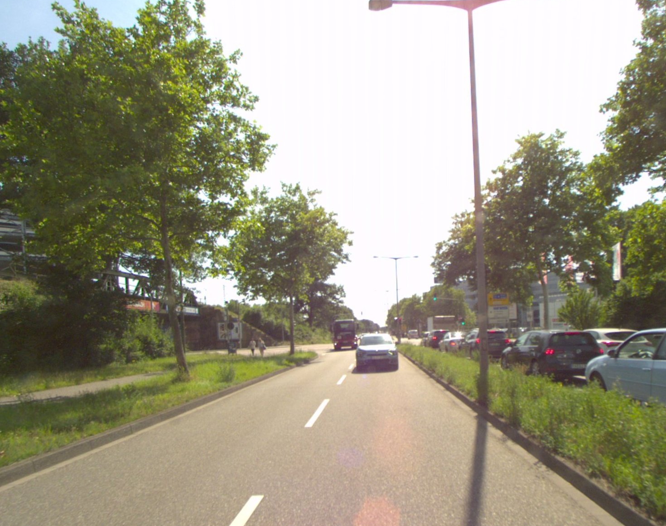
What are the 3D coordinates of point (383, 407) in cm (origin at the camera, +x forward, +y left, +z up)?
(880, -115, -322)

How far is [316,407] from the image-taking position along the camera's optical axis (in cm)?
924

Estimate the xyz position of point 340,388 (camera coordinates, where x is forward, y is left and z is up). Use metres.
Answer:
(12.40, -0.25, -3.87)

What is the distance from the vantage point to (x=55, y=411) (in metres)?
9.33

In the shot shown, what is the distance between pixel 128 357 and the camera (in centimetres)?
2768

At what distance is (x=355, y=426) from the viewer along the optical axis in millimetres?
7069

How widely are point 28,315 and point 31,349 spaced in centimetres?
205

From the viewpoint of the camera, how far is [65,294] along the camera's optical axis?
78.5ft

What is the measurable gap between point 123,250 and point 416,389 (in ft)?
36.8

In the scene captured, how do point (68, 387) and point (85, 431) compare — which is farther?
point (68, 387)

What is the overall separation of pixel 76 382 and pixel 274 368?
7.62m

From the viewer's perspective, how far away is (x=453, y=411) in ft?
26.0

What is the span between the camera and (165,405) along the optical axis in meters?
9.40

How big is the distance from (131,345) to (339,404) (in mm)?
22756

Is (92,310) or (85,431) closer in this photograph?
(85,431)

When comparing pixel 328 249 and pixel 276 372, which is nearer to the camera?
pixel 276 372

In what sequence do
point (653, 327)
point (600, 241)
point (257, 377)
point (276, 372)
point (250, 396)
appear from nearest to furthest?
point (250, 396) < point (257, 377) < point (276, 372) < point (600, 241) < point (653, 327)

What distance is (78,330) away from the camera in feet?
75.7

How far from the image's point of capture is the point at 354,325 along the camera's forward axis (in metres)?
43.5

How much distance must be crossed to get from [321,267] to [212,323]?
126ft

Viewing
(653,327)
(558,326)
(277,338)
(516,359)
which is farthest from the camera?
(277,338)

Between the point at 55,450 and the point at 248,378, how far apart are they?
9221mm

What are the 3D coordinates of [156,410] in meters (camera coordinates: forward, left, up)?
(8.78, 3.72, -3.15)
